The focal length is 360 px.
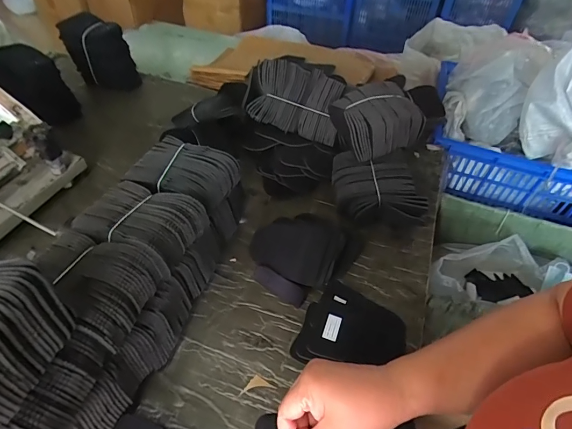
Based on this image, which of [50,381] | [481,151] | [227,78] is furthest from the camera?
[227,78]

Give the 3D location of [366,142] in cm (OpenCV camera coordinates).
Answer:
(15.0, -13.4, 67.4)

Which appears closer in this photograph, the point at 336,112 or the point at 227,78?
the point at 336,112

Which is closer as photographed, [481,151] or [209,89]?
[481,151]

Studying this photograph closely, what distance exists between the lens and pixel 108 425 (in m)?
0.446

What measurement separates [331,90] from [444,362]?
0.605 m

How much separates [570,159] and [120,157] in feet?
3.303

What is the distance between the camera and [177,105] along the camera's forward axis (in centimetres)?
96.7

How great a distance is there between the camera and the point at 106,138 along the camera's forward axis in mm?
908

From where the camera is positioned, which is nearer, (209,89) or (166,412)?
(166,412)

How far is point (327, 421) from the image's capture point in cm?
31.2

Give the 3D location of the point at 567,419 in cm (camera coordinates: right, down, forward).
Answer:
(15.7, 11.5, 20.3)

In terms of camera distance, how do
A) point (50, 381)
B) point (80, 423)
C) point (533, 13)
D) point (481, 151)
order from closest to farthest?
1. point (50, 381)
2. point (80, 423)
3. point (481, 151)
4. point (533, 13)

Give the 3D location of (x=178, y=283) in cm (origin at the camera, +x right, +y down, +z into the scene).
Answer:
(-15.9, 10.1, 53.5)

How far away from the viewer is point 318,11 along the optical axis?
227.9 cm

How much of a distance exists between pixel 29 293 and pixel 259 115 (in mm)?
632

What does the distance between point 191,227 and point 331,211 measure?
0.323 meters

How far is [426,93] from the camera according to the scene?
86.1 centimetres

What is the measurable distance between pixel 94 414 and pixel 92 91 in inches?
34.45

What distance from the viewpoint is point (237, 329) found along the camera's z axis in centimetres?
57.2

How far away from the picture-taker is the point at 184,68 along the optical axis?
1.514 m

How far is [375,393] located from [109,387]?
1.047ft

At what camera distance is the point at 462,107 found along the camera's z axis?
92.4 centimetres
